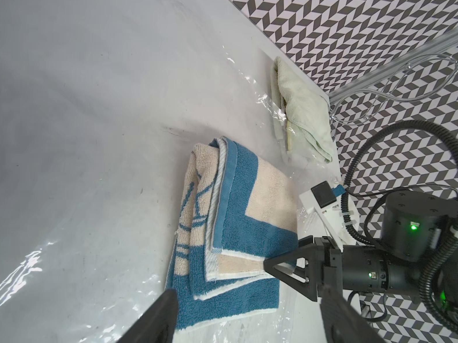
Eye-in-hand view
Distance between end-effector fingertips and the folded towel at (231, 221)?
13.5 cm

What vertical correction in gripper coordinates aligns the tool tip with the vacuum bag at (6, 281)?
4.3 cm down

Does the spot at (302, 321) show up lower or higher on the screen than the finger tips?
lower

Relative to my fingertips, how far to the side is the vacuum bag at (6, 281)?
16.8 cm to the left

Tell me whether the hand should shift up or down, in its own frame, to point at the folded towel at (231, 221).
down

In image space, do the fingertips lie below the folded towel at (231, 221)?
yes

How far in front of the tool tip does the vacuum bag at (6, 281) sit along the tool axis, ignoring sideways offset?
3.3 cm

